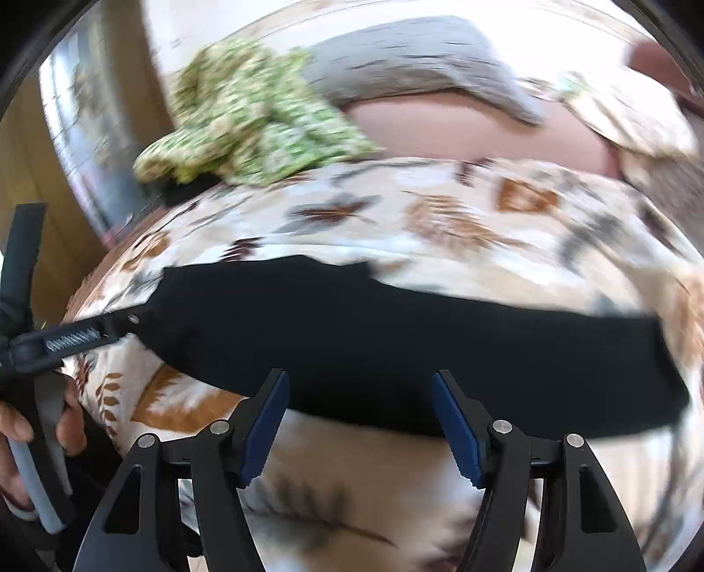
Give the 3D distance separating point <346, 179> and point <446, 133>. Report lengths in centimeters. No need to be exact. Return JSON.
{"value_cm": 27}
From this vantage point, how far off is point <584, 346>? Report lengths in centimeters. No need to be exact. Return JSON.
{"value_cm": 16}
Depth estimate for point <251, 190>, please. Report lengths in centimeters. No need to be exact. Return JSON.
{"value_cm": 52}
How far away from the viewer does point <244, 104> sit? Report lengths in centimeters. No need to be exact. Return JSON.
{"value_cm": 42}
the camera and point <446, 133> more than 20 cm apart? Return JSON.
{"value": true}
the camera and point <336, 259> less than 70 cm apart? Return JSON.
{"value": true}
